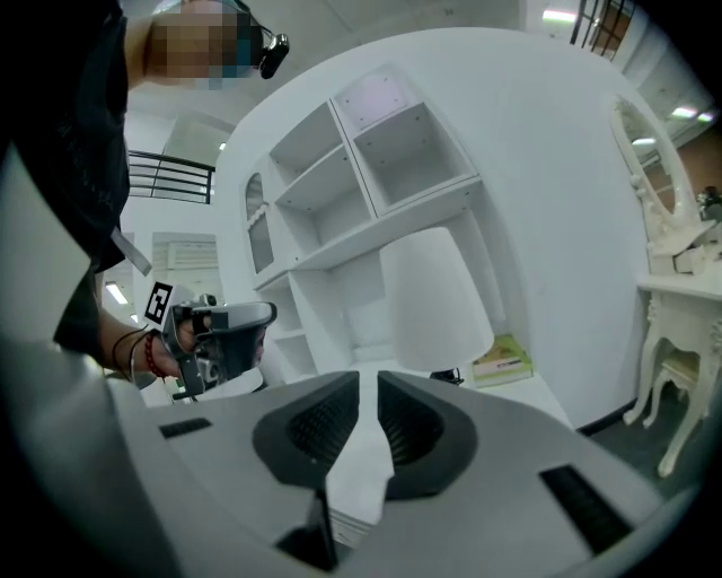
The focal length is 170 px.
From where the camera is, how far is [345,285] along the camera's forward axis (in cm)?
82.0

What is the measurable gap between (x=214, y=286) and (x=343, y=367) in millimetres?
3712

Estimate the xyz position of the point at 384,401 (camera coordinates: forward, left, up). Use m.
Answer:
(0.097, -0.013, -0.073)

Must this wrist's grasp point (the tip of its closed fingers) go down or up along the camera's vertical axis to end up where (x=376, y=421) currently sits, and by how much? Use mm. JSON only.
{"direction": "down", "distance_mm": 290}

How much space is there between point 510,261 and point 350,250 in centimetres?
51.0

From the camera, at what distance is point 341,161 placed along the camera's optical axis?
1.789 feet

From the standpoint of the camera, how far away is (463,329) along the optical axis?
0.177 m

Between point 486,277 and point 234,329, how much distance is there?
70.2 centimetres

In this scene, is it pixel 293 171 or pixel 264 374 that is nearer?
pixel 293 171

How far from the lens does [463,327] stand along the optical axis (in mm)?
177

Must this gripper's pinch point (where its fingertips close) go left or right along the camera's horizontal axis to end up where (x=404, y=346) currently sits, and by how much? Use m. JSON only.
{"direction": "right", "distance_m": 0.060}

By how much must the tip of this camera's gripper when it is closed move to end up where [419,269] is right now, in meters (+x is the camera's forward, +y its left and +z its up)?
(0.089, -0.073, 0.075)

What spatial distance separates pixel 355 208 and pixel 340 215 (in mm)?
90

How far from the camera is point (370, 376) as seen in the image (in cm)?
62.3

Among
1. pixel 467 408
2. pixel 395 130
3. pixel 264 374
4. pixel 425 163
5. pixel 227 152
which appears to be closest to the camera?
pixel 467 408

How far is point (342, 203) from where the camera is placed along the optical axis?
0.764 m

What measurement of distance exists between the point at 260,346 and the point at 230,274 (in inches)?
67.60

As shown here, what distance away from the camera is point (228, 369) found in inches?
7.11

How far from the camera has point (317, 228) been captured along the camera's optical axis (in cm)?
84.9

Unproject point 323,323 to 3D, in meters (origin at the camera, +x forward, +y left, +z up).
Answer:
(0.711, 0.171, -0.153)

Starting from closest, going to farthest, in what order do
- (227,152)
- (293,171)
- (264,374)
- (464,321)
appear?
(464,321)
(293,171)
(264,374)
(227,152)

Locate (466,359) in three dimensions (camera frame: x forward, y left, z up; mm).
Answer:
(171, -119, -83)

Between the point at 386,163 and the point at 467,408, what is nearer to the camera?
the point at 467,408

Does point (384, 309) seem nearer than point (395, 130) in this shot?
No

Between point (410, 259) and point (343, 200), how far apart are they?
0.695 metres

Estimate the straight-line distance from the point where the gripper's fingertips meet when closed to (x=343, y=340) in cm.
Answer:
71.7

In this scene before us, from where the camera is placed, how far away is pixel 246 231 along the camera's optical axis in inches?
29.56
